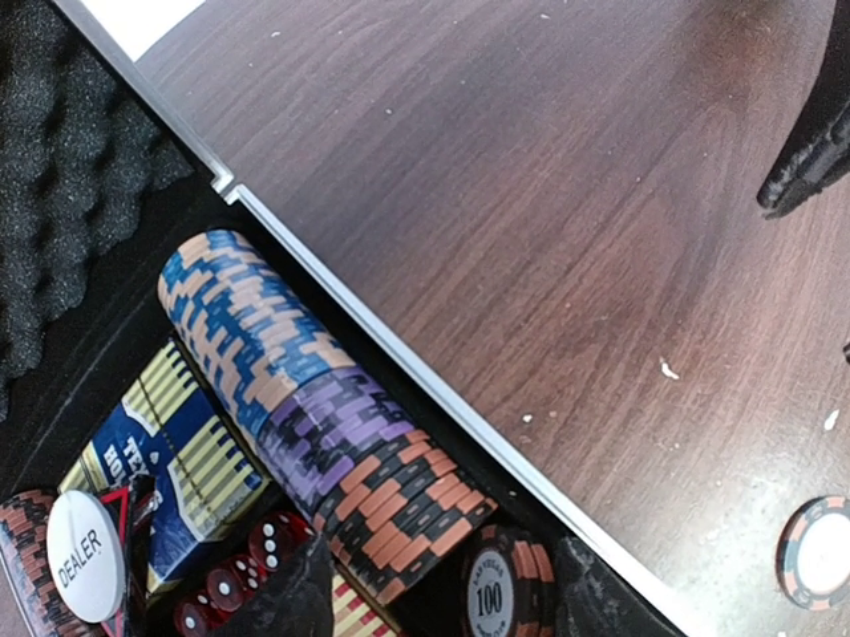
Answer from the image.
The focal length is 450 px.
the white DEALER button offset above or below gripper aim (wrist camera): 2.2 centimetres down
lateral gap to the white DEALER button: 12.0 centimetres left
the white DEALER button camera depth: 10.6 centimetres
